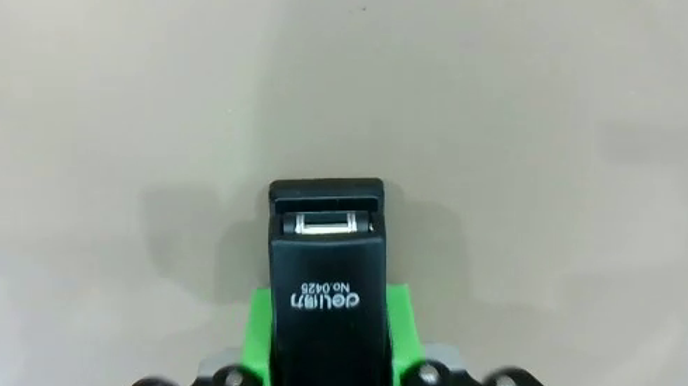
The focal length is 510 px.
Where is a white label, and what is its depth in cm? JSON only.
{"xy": [316, 295], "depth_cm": 11.3}
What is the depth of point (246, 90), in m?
0.136
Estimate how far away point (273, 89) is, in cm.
13.6
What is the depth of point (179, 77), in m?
0.135
